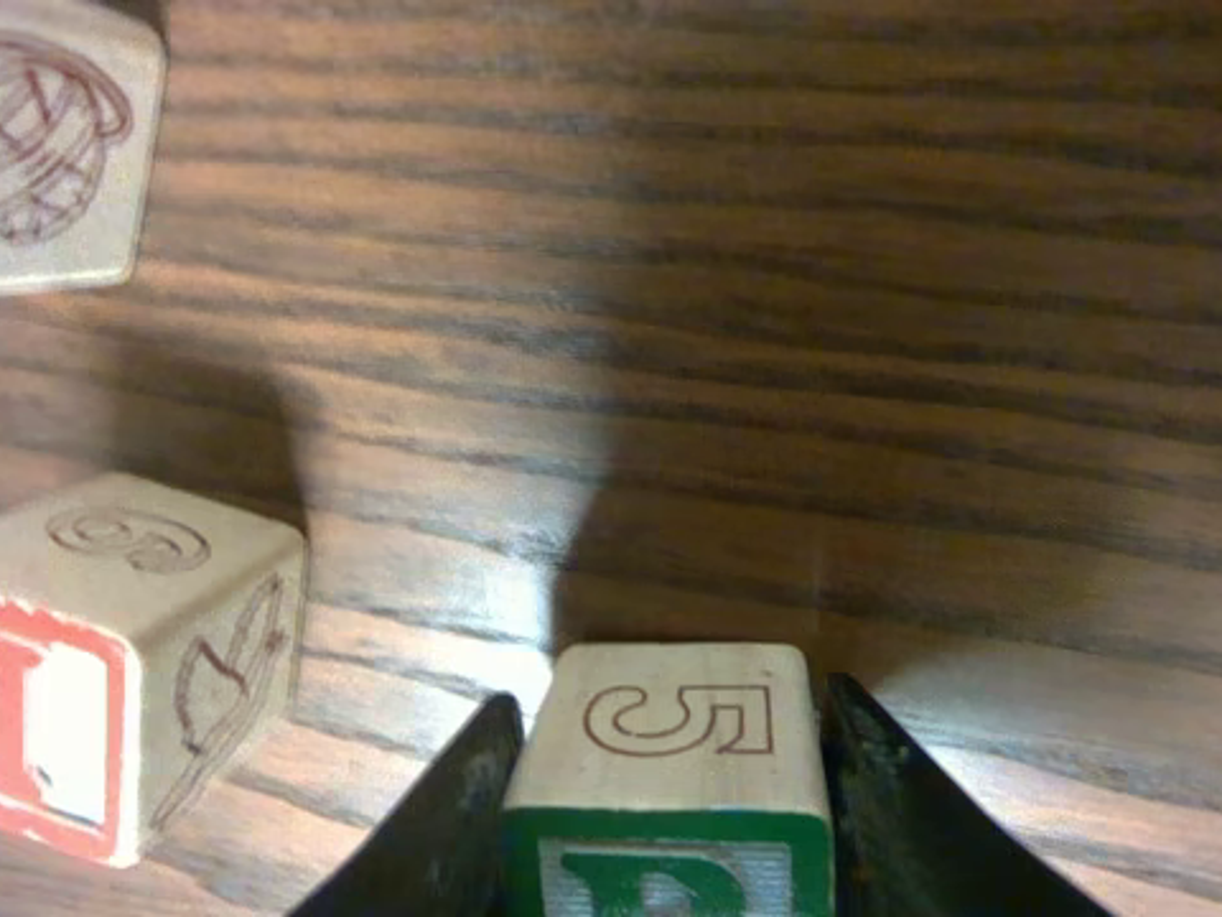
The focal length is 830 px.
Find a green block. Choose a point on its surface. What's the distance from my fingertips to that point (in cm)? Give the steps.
Where the fingertips would meet: at (649, 758), depth: about 9.5 cm
Green block: at (665, 762), depth: about 7.9 cm
Ahead = object depth - fingertip depth = 7.9 - 9.5 = -1.6 cm
Right of the fingertips: about 0.2 cm
Down from the fingertips: about -0.5 cm
Straight-line distance = sqrt(ahead^2 + right^2 + down^2) = sqrt((-1.6)^2 + 0.2^2 + (-0.5)^2) = 1.7 cm
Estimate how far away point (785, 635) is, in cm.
10.0
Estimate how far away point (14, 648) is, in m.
0.083
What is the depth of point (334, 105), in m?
0.093
